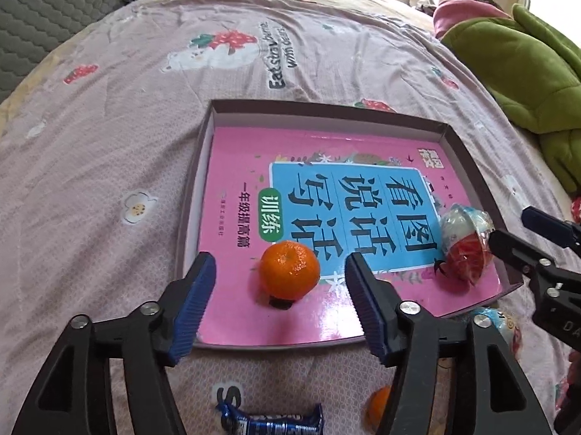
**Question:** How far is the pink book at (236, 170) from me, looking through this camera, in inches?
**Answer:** 9.2 inches

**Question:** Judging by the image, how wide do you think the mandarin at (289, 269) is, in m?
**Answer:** 0.042 metres

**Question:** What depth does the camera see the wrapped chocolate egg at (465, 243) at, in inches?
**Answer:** 6.6 inches

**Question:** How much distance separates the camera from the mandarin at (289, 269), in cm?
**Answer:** 15.5 centimetres

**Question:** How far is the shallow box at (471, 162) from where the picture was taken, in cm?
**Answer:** 25.0 centimetres

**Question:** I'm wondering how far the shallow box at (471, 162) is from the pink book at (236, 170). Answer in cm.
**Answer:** 27.0 centimetres

